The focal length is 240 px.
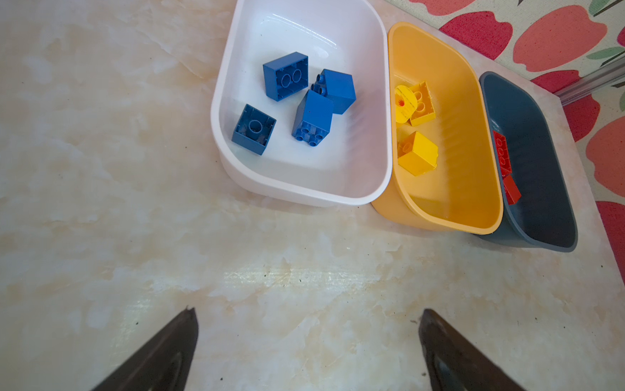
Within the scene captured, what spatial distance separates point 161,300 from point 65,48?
0.701ft

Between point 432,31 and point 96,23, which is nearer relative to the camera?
point 96,23

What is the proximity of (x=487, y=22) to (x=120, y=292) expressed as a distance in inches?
28.58

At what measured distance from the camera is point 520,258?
0.383m

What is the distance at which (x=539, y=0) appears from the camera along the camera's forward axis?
1.495ft

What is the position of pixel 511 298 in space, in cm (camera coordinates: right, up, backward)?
(28.3, -13.7, -35.1)

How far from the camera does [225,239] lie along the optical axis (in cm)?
21.2

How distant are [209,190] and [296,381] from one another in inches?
6.76

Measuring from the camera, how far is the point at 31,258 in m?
0.158

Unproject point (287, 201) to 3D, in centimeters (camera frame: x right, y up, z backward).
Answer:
(-2.6, -0.6, -24.5)

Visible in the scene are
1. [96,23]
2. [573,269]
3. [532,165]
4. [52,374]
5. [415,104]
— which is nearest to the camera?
[52,374]

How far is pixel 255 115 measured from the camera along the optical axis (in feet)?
0.762

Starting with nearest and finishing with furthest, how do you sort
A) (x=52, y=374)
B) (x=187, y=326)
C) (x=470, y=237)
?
1. (x=187, y=326)
2. (x=52, y=374)
3. (x=470, y=237)

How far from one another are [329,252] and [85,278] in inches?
7.70

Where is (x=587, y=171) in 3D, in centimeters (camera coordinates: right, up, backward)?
(70.4, 5.8, -62.2)

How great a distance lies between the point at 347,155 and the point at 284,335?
0.187 metres

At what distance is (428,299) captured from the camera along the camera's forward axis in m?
0.289

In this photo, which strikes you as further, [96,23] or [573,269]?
[573,269]

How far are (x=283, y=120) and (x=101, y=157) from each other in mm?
165

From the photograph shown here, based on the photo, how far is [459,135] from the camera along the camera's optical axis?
0.344 m

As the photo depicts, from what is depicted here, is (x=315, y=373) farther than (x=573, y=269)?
No

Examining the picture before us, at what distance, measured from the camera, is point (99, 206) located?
179 millimetres

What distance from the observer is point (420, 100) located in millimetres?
333
